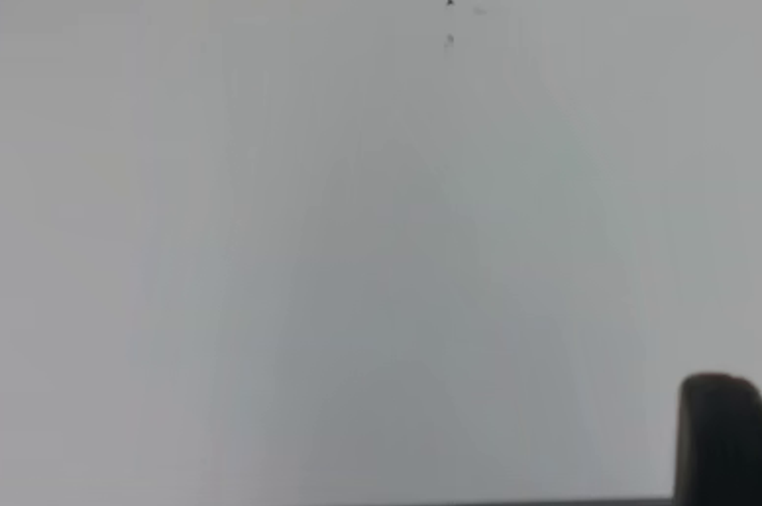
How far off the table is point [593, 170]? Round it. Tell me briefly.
It's 0cm up.
